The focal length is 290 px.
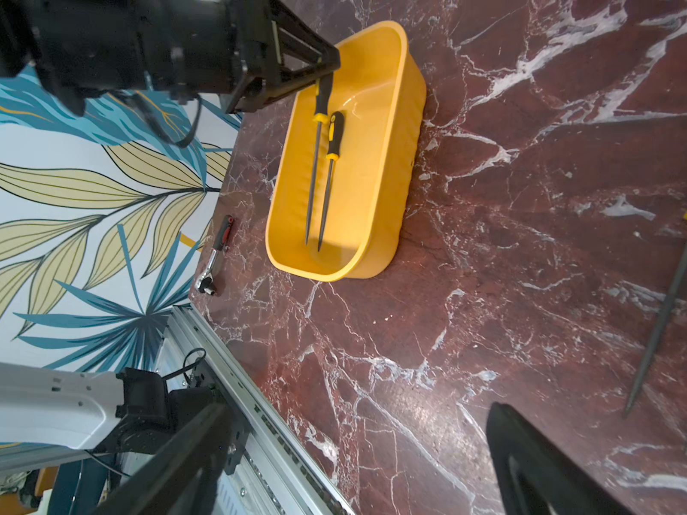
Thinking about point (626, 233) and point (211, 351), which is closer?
point (626, 233)

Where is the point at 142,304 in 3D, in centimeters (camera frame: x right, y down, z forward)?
(-44.4, 9.6, 66.5)

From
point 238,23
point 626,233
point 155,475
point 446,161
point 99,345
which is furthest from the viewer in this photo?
point 99,345

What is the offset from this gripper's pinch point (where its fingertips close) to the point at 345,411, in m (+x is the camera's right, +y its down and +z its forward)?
(-0.002, 0.102, 0.213)

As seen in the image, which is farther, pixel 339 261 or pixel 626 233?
pixel 339 261

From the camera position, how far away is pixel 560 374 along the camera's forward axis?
0.626 feet

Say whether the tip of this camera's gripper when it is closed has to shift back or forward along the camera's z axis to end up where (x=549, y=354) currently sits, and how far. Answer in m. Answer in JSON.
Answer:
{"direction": "forward", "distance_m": 0.101}

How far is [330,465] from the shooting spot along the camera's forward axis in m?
0.310

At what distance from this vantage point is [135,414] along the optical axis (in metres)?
0.354

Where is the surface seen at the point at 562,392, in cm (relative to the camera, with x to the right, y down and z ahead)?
(14.8, 8.5, 18.9)

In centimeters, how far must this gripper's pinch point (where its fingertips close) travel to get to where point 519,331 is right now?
17.2

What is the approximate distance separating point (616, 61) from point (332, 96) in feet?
0.952

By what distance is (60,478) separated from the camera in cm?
77.5

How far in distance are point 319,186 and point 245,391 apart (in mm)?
304

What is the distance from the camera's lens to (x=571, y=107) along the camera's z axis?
213 mm

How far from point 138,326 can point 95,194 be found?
0.903 feet

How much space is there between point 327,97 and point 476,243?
0.209 m

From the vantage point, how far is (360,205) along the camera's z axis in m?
0.341

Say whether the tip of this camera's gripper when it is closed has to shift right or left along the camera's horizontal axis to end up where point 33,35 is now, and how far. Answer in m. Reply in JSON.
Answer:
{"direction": "left", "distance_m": 0.183}

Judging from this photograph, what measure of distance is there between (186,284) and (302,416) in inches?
19.84

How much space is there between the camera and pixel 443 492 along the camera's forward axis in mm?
229

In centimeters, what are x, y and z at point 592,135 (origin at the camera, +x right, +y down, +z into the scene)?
(18.2, -8.3, 20.1)

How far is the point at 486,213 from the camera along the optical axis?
0.244 metres

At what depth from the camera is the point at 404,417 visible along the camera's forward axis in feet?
0.860

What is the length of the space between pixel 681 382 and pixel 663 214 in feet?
0.302

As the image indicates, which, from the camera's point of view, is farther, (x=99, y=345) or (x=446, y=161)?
(x=99, y=345)

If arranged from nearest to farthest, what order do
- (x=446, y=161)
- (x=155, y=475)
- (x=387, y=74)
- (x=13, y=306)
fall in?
(x=155, y=475) → (x=446, y=161) → (x=387, y=74) → (x=13, y=306)
